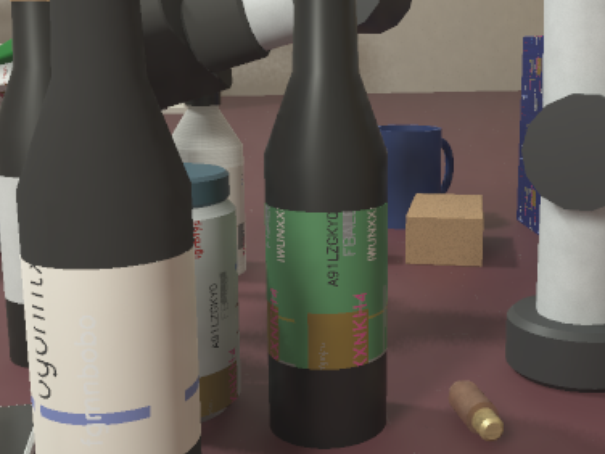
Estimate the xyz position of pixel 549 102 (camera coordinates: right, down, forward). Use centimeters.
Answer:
(13.8, -7.0, 43.1)

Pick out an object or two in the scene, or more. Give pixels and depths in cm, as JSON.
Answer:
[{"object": "bottle", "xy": [108, 277], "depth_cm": 27.4}]

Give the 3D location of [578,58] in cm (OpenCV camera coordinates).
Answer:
(14.8, -9.0, 41.2)

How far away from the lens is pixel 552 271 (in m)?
0.45

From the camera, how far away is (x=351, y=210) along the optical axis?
362 millimetres

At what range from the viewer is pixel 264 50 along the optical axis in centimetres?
53.9

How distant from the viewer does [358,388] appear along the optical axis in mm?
382

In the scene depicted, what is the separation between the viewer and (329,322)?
0.37 m

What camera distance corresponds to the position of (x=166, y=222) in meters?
0.28

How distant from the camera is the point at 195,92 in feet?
1.92

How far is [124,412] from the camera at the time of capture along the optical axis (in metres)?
0.28
